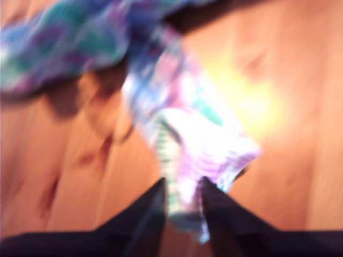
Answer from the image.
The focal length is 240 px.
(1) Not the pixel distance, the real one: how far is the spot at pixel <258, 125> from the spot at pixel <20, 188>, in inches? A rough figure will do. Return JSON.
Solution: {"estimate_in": 10}
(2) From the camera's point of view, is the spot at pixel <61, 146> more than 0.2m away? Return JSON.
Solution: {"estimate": true}
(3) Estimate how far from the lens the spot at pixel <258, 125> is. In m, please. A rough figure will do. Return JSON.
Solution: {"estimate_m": 0.22}
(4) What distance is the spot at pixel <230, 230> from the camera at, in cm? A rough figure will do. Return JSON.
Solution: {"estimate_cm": 8}
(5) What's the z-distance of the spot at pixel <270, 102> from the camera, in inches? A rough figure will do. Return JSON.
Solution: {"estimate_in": 9}
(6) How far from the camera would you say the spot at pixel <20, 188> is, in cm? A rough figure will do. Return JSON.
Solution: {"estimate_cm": 25}
